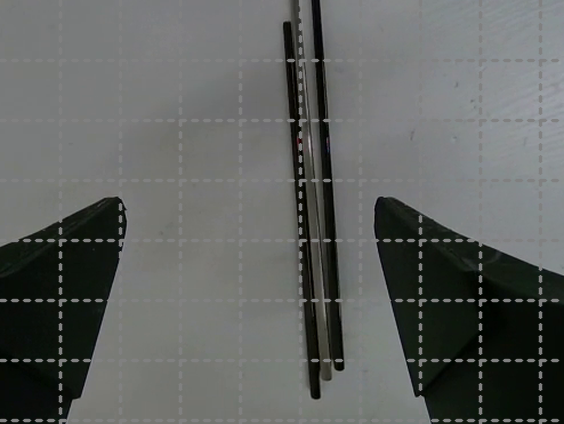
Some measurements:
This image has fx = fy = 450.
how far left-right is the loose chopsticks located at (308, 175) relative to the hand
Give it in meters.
0.029 m right.
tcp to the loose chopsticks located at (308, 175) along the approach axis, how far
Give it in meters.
About 0.054 m.
